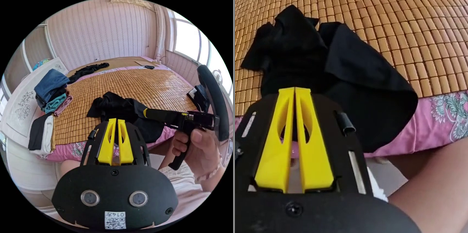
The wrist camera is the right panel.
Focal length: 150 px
**Report the depth value at the crumpled black short-sleeve shirt at (x=327, y=62). No need to be exact.**
31 centimeters

**How far is the spot at (x=413, y=37) from me, looking through this camera? No need to be exact.**
37 centimeters

**i need the depth for the spot at (x=295, y=79)
No need to be exact.**
37 centimeters

**What distance separates the spot at (x=322, y=39) from the camera? No need to be exact.**
35 centimeters

**Identify the one closer to the camera: the spot at (x=270, y=198) or the spot at (x=347, y=5).**
the spot at (x=270, y=198)

